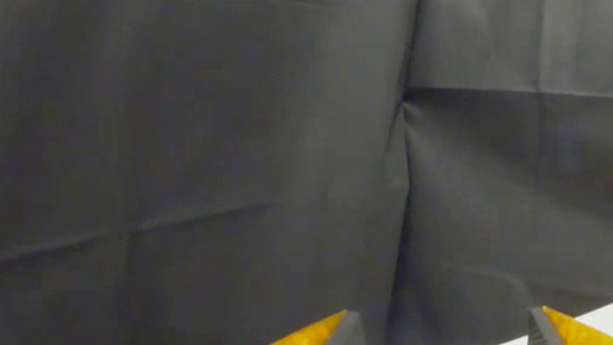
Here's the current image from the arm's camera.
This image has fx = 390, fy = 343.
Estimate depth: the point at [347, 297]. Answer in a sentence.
Seen from the camera, the point at [347, 297] lies at a depth of 705 mm.
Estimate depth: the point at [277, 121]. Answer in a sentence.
Seen from the camera, the point at [277, 121] lies at a depth of 606 mm.
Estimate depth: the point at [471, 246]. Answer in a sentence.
Seen from the camera, the point at [471, 246] lies at a depth of 637 mm.
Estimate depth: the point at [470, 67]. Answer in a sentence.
Seen from the camera, the point at [470, 67] lies at a depth of 634 mm.
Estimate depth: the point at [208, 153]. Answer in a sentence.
Seen from the camera, the point at [208, 153] lies at a depth of 556 mm.
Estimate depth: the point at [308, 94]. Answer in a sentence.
Seen from the camera, the point at [308, 94] lies at a depth of 624 mm.
